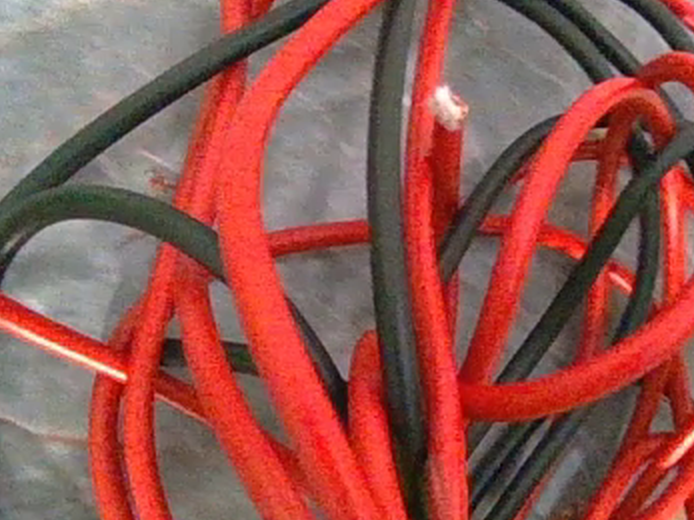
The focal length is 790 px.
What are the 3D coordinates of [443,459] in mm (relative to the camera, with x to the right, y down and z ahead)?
(9, 18, 69)

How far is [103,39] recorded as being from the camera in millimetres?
104

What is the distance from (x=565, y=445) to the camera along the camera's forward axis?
10.5cm

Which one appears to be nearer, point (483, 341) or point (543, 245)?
point (483, 341)

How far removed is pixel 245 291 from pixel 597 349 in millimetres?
70

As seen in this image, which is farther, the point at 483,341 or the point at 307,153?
the point at 307,153

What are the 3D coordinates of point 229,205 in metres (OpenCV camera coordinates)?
(-0.009, -0.004, 0.063)

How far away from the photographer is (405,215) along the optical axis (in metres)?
0.07

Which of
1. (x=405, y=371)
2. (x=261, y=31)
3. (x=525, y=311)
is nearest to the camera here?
(x=405, y=371)

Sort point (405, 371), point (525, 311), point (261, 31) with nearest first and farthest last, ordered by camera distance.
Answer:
point (405, 371) < point (261, 31) < point (525, 311)

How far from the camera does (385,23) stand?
83mm

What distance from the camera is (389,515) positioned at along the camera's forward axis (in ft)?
0.20

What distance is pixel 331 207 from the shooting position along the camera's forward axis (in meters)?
0.11

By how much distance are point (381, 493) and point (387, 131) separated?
0.03 m

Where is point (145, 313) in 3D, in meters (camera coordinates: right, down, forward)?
(-0.023, 0.006, 0.092)

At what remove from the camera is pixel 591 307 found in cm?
11.3

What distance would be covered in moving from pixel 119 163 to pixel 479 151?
0.05 m

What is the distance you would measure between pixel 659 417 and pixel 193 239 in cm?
8.5

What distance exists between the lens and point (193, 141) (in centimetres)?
10.3

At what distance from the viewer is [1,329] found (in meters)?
0.10

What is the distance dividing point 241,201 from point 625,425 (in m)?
0.08

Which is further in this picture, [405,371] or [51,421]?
[51,421]
